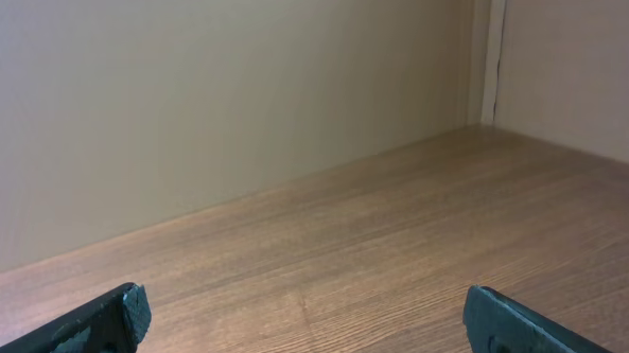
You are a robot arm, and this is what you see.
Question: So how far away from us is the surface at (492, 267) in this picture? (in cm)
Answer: approx. 35.4 centimeters

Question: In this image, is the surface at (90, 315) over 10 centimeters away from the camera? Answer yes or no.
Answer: no

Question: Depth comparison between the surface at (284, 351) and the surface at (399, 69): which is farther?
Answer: the surface at (399, 69)

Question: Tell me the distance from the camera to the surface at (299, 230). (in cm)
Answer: approx. 48.5 centimeters

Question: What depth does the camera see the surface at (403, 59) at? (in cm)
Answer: approx. 61.1 centimeters

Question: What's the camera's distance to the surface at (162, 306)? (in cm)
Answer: approx. 39.8 centimeters

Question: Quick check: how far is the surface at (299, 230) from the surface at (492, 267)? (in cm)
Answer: approx. 24.2 centimeters

